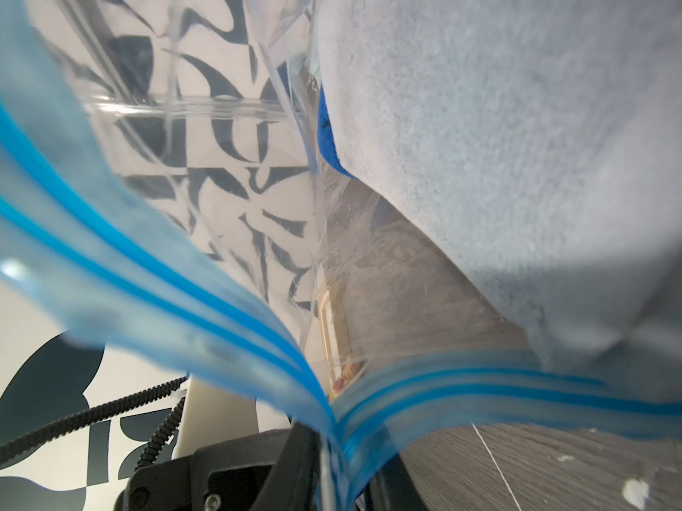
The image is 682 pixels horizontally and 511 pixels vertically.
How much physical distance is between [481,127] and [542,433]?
13.8 centimetres

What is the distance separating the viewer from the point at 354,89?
117mm

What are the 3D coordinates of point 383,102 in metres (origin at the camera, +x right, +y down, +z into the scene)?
(0.015, -0.050, 0.102)

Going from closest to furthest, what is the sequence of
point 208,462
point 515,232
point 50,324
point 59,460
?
point 515,232 → point 208,462 → point 59,460 → point 50,324

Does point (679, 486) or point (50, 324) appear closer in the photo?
point (679, 486)

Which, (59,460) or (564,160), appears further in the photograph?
(59,460)

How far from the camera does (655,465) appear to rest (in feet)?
0.30

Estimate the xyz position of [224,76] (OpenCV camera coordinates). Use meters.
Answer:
(-0.266, -0.384, 0.663)

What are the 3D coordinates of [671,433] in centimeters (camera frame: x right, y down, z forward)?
(10.2, 5.1, 8.7)

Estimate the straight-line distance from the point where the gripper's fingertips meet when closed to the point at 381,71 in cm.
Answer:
11.0

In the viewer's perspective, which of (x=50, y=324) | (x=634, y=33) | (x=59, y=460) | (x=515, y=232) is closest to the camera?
(x=634, y=33)

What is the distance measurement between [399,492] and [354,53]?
130 mm

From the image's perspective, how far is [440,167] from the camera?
88 mm

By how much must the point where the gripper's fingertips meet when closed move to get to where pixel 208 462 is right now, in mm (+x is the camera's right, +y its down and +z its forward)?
(-67, 37, 38)

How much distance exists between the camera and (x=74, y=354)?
1.809 feet

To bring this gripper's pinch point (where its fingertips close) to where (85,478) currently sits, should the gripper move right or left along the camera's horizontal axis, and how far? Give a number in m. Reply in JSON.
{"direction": "left", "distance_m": 0.457}

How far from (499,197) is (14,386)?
808mm

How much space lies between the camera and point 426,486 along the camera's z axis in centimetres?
25.3

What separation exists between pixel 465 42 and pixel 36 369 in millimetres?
794

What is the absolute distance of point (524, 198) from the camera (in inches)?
2.66

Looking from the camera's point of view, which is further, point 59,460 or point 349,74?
point 59,460

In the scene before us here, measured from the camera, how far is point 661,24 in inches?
1.87

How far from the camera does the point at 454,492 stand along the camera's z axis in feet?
0.69

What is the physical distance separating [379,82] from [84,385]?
2.384 ft

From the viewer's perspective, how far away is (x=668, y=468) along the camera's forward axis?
8.9 centimetres

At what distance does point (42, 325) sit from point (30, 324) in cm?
2.0

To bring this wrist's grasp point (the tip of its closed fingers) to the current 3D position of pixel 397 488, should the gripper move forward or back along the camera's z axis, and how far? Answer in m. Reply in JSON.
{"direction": "back", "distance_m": 0.026}
